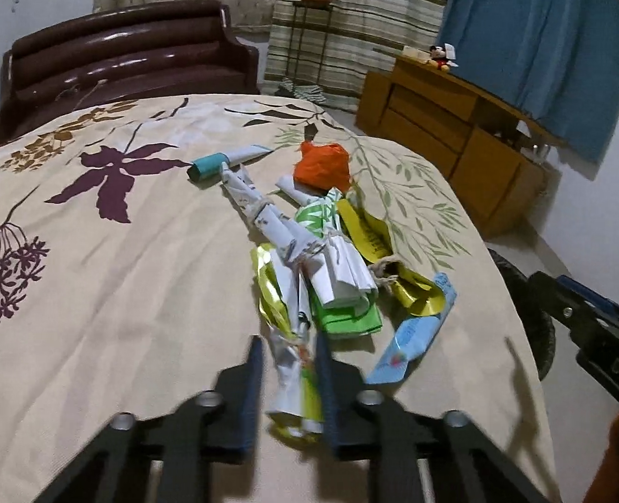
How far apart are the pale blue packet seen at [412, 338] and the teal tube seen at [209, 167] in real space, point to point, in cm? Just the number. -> 17.7
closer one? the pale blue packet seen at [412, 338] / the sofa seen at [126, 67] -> pale blue packet
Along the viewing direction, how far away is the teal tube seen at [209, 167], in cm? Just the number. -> 19.9
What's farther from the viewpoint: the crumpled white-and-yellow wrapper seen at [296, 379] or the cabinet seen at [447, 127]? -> cabinet
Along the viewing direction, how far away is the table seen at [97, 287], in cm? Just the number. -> 12.4
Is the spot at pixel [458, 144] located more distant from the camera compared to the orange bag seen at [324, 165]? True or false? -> true
